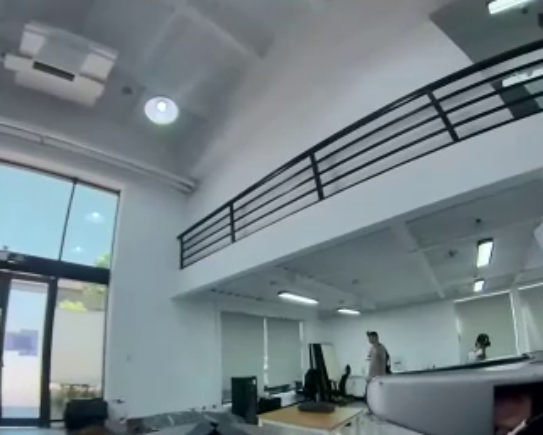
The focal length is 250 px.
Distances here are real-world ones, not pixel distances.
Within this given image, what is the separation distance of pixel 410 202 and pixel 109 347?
401.7 cm

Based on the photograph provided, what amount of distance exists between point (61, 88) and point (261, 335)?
596.8 centimetres

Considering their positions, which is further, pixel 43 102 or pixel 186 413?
pixel 43 102

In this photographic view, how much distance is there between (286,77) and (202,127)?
1863 mm

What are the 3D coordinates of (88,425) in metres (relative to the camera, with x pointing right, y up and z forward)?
(-2.310, -2.556, 1.970)

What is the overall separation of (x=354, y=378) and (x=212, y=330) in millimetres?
3833

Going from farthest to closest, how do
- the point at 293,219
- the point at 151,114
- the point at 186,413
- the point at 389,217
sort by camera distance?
1. the point at 151,114
2. the point at 293,219
3. the point at 389,217
4. the point at 186,413

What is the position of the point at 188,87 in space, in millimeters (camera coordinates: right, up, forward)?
(-1271, 2261, 4252)

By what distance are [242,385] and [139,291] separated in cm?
257.6

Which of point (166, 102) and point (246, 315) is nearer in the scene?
point (166, 102)

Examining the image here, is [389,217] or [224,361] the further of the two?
[224,361]

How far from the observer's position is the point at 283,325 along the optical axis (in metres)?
6.109

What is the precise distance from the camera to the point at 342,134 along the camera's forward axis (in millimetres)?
2921

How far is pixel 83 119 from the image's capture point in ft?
12.576

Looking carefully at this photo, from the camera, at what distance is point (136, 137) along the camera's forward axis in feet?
14.909

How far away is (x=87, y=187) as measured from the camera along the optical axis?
153.38 inches

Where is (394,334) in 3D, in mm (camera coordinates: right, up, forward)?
(2986, -2480, 5441)

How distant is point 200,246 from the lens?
4.184m

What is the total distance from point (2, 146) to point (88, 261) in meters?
2.370

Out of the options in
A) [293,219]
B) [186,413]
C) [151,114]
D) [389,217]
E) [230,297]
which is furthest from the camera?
[230,297]

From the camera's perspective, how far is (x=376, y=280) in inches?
167.56

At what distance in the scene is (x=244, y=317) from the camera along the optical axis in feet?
17.271

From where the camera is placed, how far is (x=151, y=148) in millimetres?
4734
